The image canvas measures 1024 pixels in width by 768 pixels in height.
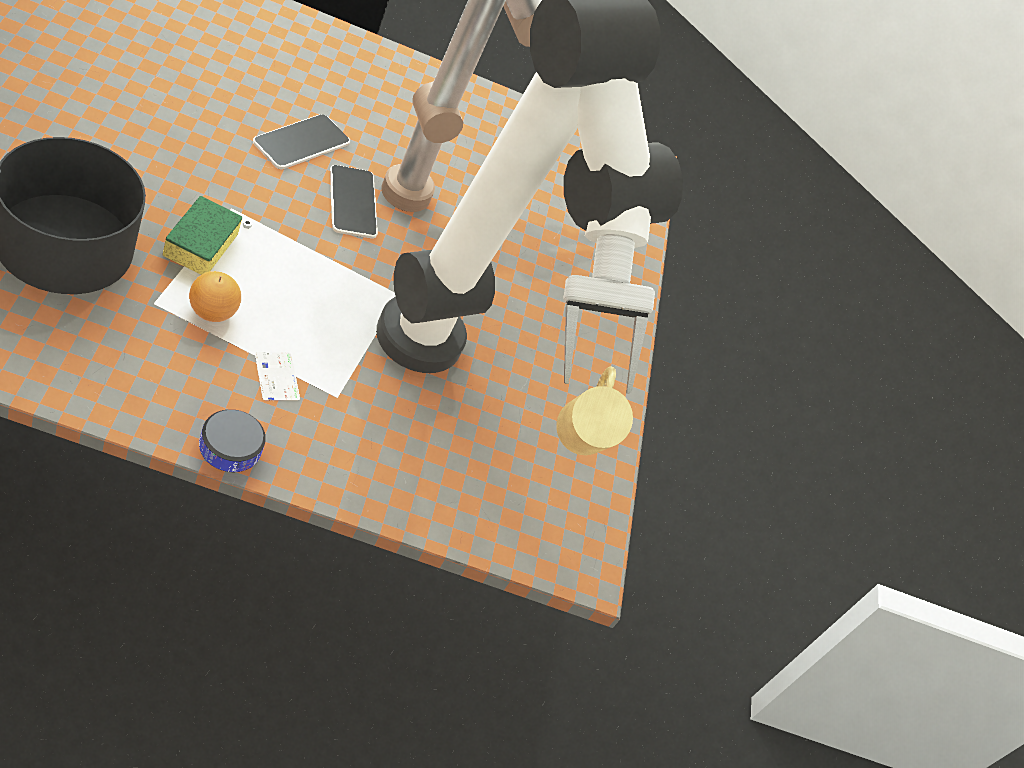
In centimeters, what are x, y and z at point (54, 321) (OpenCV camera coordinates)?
(-63.3, -8.7, 178.1)

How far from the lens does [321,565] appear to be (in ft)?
8.851

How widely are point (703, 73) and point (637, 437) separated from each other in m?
2.648

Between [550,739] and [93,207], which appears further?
[550,739]

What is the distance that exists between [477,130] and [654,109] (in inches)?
74.99

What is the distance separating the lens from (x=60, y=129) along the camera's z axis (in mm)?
2004

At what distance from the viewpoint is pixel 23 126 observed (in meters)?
1.982

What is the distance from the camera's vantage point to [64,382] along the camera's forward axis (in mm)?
1726

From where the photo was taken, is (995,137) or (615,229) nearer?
(615,229)

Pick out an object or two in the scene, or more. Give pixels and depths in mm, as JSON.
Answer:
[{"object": "phone", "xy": [301, 141], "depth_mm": 2165}, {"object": "sponge", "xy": [202, 235], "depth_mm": 1916}]

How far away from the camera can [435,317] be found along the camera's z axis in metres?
1.865

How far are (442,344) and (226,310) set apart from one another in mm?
327

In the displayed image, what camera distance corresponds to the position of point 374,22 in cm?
333.1

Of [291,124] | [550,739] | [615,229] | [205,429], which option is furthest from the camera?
[550,739]

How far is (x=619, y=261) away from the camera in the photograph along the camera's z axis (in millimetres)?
1610

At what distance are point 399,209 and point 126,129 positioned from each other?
45.4cm

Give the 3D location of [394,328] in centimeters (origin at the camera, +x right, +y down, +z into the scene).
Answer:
(-17.7, -8.4, 194.1)

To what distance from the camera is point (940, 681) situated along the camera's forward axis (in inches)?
102.29
